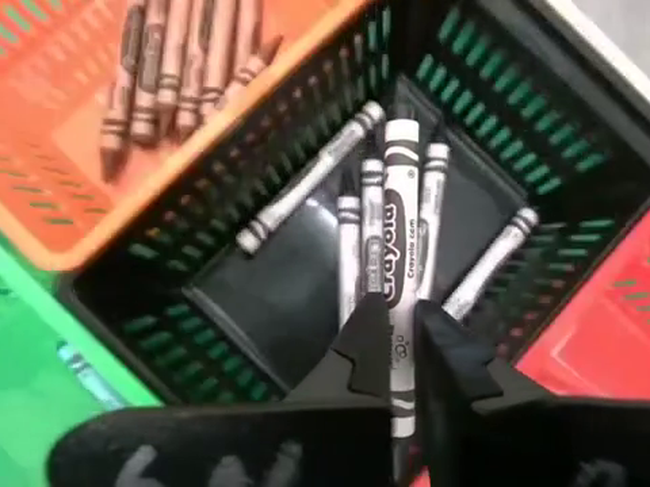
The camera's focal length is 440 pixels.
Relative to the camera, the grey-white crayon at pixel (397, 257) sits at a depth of eleven centimetres.
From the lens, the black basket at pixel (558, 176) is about sixteen centimetres away.
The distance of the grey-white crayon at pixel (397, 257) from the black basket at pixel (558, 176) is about ten centimetres.
